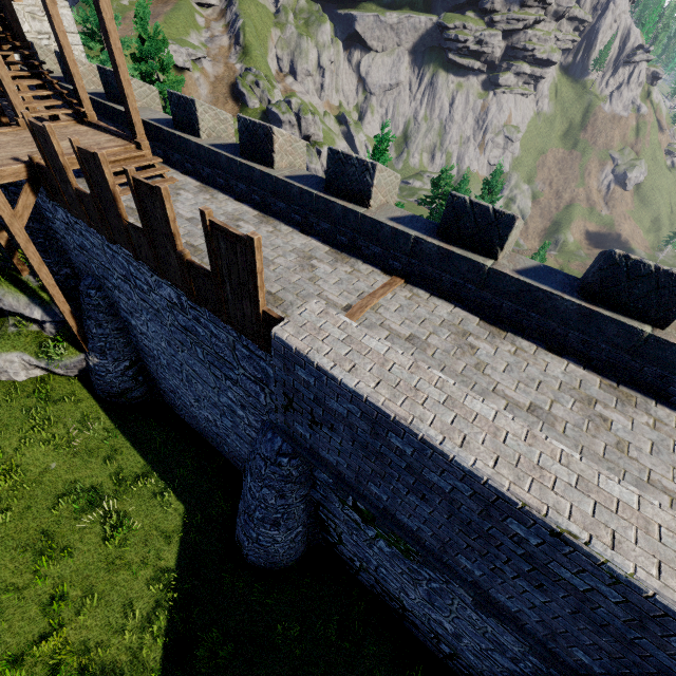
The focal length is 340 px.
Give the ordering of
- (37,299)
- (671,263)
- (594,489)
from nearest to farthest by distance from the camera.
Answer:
(594,489), (37,299), (671,263)

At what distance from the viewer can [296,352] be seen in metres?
4.55

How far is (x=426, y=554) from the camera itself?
16.9 ft

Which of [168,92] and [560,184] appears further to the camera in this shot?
[560,184]

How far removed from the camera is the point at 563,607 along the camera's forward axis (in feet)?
12.4

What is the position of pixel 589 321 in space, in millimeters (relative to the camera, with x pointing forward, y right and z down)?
(5895, 4393, -286)

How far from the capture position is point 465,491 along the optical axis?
3.81 metres

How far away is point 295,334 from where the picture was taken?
15.3ft

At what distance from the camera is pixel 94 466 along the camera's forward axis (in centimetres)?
1115

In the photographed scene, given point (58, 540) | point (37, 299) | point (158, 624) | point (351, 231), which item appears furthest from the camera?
point (37, 299)

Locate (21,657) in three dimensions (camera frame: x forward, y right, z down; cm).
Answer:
(748, -700, 707)

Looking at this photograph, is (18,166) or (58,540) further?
(58,540)

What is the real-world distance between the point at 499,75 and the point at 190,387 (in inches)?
3546

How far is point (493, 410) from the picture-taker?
4.07m

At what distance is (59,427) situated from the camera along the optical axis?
11609 mm

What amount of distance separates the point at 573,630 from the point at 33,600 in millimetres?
11615

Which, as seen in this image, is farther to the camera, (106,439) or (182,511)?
(106,439)

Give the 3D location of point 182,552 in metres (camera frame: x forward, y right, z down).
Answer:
(10.05, -4.63, 6.39)

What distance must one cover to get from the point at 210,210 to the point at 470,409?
4443 mm

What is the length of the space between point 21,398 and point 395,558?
13392 millimetres

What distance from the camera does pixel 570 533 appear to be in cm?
318

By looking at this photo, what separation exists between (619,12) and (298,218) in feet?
363

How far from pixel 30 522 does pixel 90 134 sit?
37.7ft
